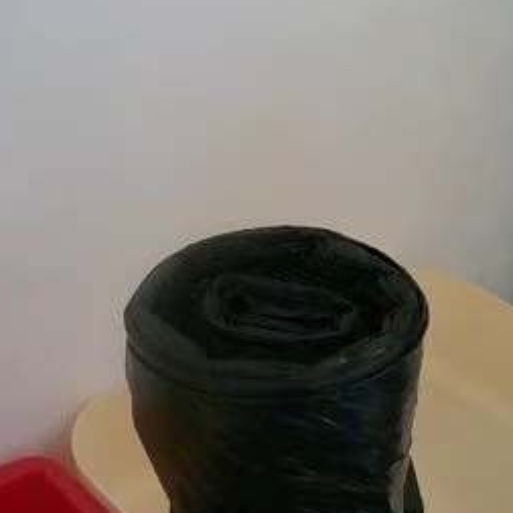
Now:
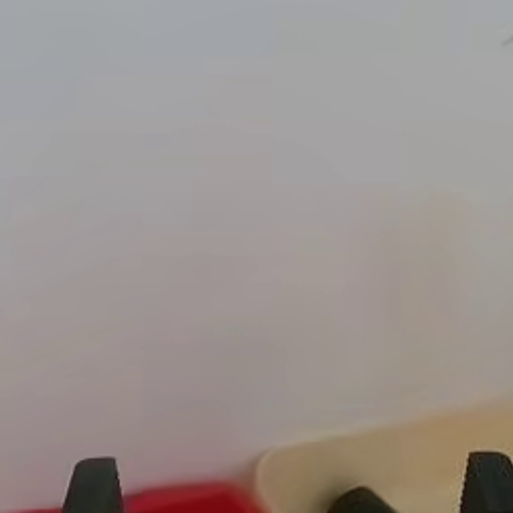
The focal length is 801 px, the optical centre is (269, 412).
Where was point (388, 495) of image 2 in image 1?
hidden
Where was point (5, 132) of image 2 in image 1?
out of view
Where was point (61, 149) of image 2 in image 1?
out of view
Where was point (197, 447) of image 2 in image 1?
out of view
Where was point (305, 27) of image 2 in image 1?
out of view
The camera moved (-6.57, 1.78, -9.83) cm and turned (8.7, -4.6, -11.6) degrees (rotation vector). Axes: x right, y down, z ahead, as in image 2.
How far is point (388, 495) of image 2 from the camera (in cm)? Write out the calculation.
Same point in image 1: hidden, so can't triangulate
Estimated depth ≈ 64.8 cm
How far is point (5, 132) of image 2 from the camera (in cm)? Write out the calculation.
Same point in image 1: out of view, so can't triangulate
Estimated depth ≈ 30.0 cm
